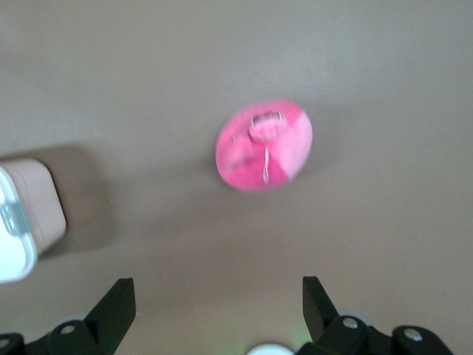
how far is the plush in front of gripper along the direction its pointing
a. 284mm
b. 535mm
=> a.
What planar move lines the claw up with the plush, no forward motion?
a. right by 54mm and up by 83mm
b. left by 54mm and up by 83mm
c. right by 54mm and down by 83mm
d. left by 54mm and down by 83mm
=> a.
